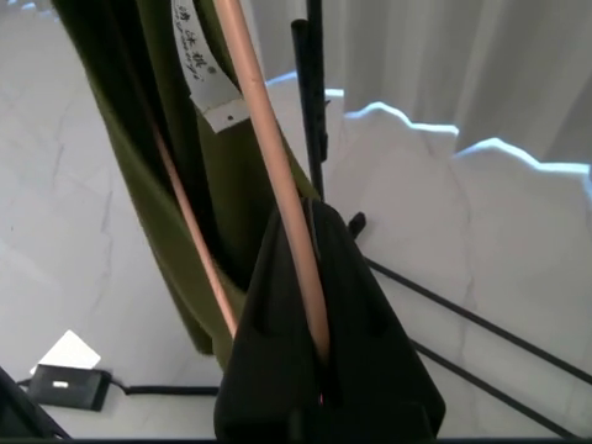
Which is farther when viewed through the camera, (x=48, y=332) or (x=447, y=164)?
(x=447, y=164)

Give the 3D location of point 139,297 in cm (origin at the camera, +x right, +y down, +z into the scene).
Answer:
(-46.8, 22.6, 116.2)

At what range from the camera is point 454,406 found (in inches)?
37.41

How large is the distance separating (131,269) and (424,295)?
34.28 inches

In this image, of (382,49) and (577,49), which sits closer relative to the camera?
(577,49)

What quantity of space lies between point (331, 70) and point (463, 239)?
75.7 cm

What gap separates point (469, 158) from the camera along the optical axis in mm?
1336

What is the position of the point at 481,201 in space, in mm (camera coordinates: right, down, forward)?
(557, -62, 1246)

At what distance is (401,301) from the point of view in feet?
3.602

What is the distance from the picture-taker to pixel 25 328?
3.725 ft

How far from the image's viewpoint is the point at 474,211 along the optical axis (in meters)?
1.231

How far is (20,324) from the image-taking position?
1.142 meters

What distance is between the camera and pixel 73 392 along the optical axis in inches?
38.97

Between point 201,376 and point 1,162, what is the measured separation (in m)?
1.269

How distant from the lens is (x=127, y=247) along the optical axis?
4.148ft

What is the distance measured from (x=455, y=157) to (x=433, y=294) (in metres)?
0.500

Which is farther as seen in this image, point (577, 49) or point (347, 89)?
point (347, 89)

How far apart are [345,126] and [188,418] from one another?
1.075 meters

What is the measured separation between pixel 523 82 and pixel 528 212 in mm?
369

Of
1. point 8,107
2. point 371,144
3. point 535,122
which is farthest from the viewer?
point 8,107

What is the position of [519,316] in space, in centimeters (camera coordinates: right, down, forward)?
(56.6, 24.0, 105.1)

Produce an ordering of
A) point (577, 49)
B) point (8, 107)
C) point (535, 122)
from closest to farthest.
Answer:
point (577, 49)
point (535, 122)
point (8, 107)

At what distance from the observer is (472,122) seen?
1.268 m
